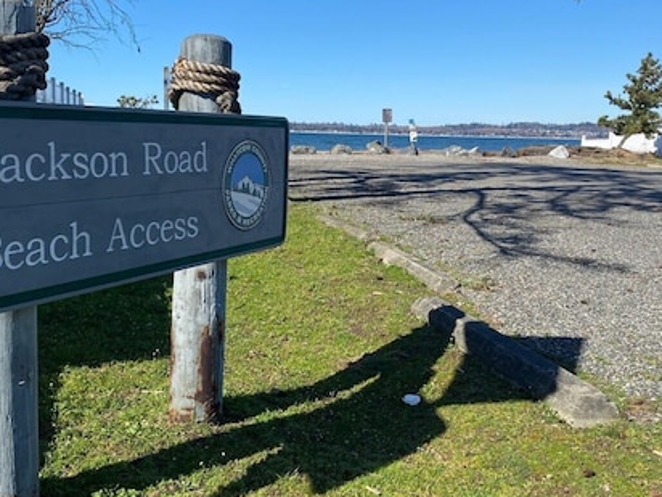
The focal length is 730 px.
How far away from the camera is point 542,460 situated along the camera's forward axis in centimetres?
340

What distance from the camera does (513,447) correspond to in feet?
11.6

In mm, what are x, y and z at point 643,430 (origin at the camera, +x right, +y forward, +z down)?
(1558, 3751, 904)

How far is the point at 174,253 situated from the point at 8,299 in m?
0.77

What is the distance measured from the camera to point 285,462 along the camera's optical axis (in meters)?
3.37

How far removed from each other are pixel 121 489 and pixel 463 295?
3.83 metres

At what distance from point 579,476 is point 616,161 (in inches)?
1237

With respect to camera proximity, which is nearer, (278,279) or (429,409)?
(429,409)

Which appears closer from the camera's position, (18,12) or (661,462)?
(18,12)

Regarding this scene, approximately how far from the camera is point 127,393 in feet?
13.2

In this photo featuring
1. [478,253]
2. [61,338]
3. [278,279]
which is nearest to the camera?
[61,338]

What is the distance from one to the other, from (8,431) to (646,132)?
40.3m

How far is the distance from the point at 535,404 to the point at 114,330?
2.83 metres

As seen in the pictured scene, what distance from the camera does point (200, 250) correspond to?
2.99 metres

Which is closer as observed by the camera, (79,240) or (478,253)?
(79,240)

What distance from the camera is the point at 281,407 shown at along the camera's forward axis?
4010 millimetres

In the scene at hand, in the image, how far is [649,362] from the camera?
15.7 ft

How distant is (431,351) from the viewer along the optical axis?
16.1 ft

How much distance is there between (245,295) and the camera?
20.4ft

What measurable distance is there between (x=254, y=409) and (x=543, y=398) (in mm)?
1570

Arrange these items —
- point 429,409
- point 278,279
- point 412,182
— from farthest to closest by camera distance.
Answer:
point 412,182, point 278,279, point 429,409

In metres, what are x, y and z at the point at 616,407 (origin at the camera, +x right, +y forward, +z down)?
(1.50, 3.96, 0.84)

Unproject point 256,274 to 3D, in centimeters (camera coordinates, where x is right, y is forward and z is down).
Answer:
(-70, 681, 24)
